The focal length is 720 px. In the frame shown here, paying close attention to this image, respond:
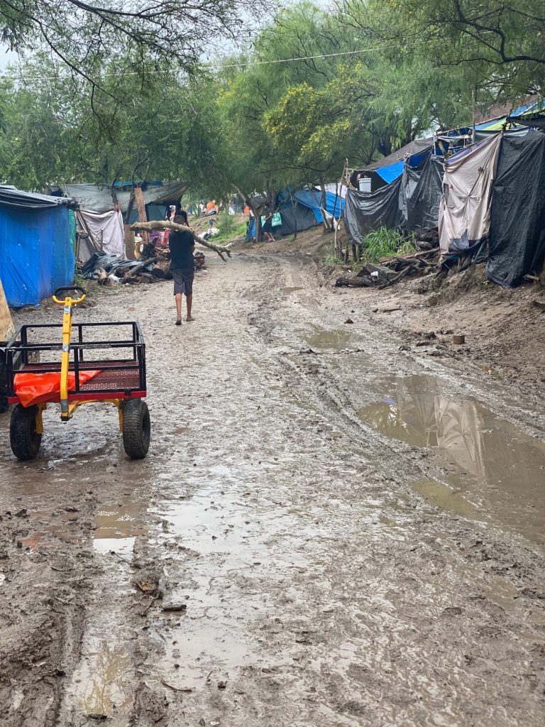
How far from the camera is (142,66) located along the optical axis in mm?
8930

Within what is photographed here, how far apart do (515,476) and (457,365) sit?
3.84 m

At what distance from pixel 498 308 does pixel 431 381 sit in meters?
3.85

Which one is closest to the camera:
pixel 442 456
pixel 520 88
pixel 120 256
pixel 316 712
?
pixel 316 712

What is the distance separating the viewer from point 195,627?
332 centimetres

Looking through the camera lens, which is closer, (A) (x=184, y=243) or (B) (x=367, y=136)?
(A) (x=184, y=243)

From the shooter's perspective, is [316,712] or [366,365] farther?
[366,365]

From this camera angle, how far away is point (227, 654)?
310 cm

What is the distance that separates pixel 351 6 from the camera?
24703 millimetres

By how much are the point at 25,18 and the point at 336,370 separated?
556 cm

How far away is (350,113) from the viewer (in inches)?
1151

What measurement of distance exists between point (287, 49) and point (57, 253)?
18.5 metres

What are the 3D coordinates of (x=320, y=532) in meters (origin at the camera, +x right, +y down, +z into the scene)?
(0.29, 1.02, 4.36)

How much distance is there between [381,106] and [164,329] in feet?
57.2

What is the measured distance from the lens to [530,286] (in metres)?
11.6

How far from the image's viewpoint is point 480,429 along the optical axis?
6461mm

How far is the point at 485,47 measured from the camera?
33.3ft

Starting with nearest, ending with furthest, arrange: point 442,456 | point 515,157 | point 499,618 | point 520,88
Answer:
point 499,618 → point 442,456 → point 520,88 → point 515,157

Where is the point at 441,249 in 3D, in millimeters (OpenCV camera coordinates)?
(3717, -2512, 15969)

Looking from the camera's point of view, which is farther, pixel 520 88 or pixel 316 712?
pixel 520 88

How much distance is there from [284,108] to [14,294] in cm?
1693

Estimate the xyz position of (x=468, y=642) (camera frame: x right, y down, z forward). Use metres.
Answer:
(0.85, 1.20, 3.12)

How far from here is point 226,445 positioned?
20.3 ft
